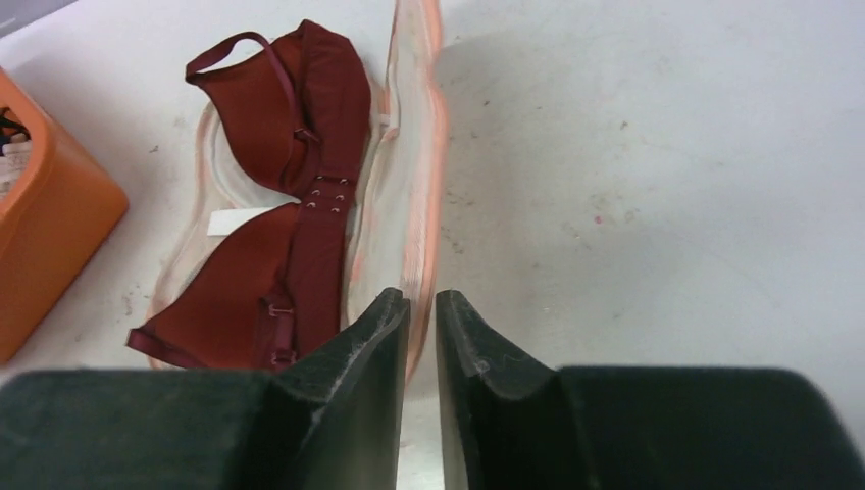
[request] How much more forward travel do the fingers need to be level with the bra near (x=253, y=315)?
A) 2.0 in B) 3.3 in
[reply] B)
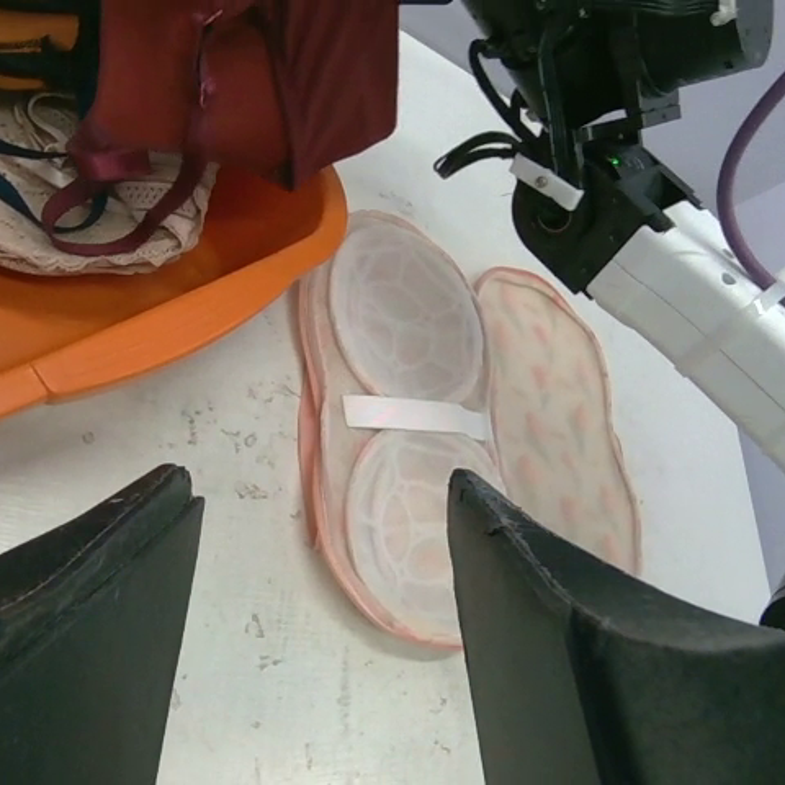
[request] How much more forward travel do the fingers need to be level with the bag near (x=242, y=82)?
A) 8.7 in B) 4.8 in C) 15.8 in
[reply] A)
